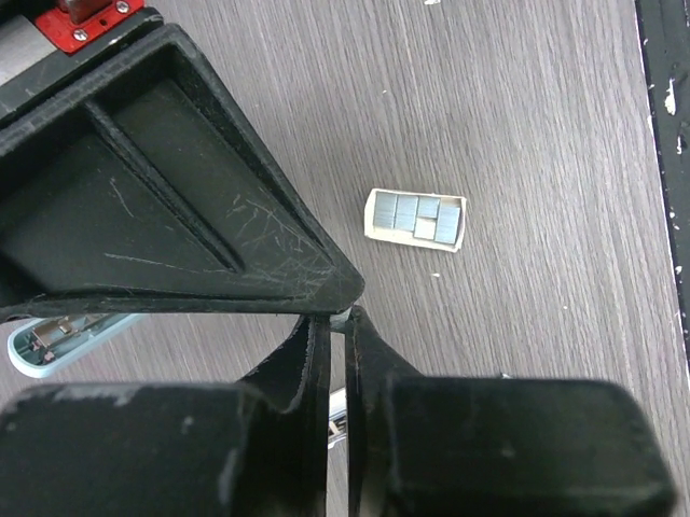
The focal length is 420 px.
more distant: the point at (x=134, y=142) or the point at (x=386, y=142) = point at (x=386, y=142)
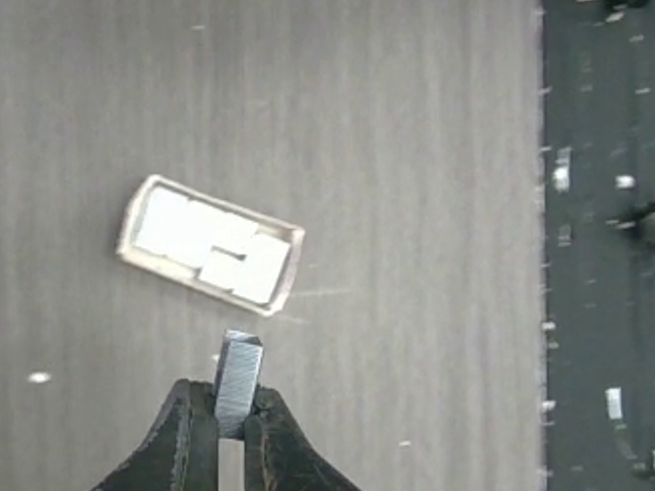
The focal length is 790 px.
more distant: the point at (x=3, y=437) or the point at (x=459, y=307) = point at (x=459, y=307)
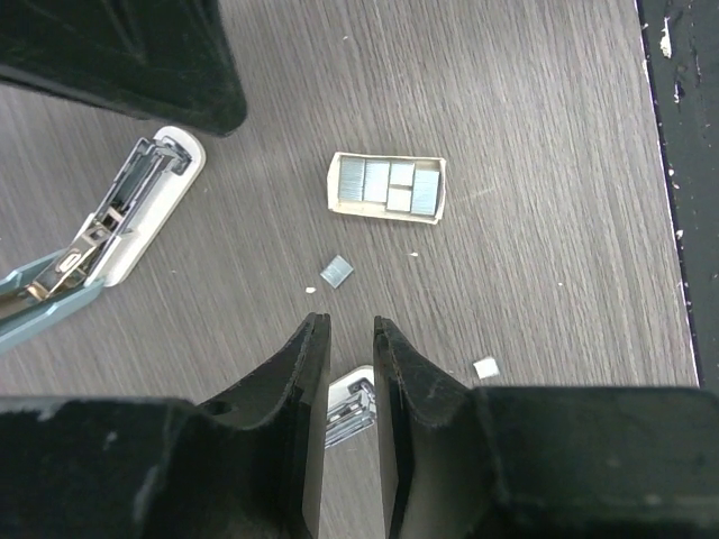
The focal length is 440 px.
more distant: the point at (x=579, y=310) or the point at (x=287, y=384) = point at (x=579, y=310)
